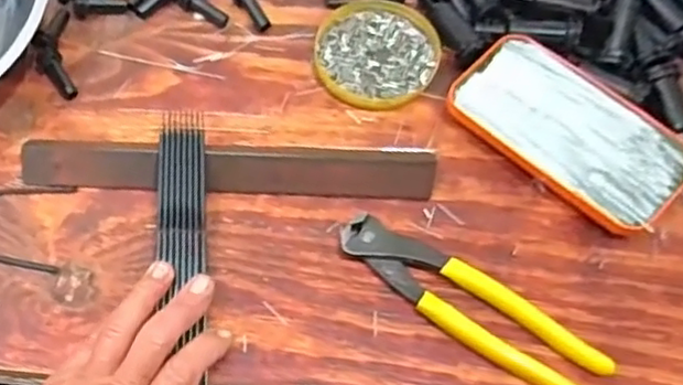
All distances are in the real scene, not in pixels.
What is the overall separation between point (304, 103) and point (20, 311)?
239 mm

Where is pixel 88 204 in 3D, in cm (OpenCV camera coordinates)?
(-16.8, 0.7, 44.0)

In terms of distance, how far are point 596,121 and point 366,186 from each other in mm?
149

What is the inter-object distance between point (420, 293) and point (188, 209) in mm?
150

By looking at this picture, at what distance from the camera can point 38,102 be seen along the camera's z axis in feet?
1.536

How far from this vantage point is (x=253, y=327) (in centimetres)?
42.0

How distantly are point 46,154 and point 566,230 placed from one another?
1.104 feet

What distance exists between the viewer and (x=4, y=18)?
0.489m

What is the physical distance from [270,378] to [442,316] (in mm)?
108

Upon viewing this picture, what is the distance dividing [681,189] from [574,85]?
0.296 feet

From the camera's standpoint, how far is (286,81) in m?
0.505

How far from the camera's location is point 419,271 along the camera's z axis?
0.454 m

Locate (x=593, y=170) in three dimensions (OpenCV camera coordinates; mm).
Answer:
(148, -11, 486)

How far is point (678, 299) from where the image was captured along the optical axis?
471 mm

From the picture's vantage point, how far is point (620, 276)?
18.57 inches

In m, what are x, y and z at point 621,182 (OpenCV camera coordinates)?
(0.163, -0.003, 0.481)

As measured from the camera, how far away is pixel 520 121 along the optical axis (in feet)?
1.651

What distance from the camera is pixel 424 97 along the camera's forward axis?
0.512m
